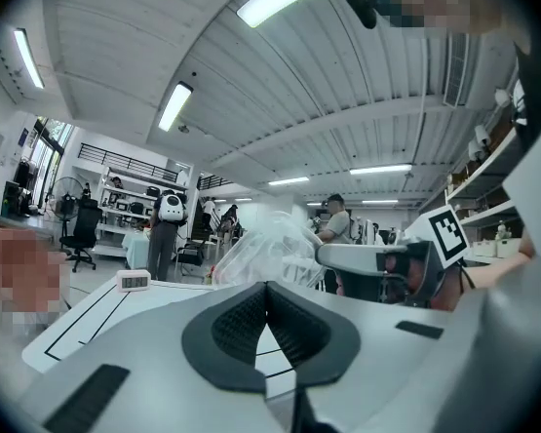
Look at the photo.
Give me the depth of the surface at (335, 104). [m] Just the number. 1.67
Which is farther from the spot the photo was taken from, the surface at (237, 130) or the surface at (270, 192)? surface at (270, 192)
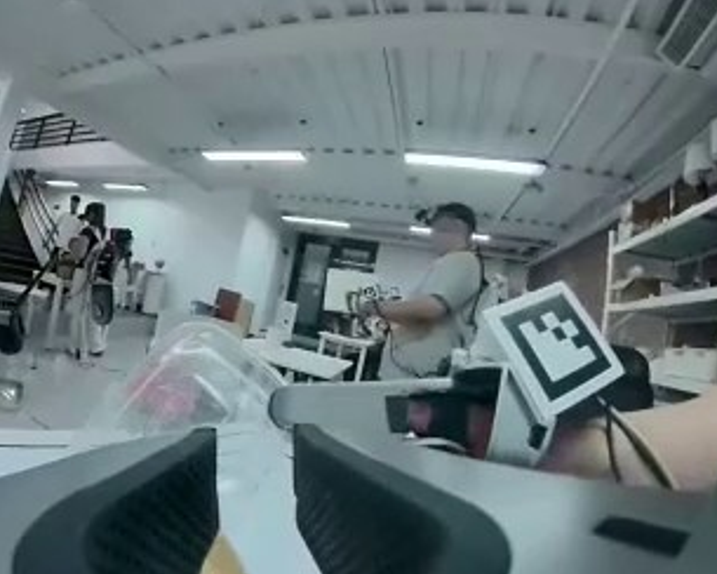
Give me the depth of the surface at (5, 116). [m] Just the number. 2.02
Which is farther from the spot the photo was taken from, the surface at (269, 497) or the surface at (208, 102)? surface at (208, 102)
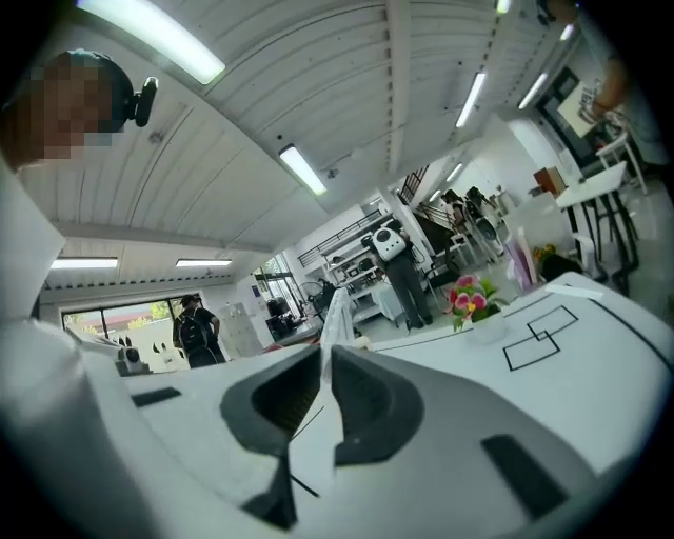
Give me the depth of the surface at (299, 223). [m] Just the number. 3.84
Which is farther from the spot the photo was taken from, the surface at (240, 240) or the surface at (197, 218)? surface at (240, 240)
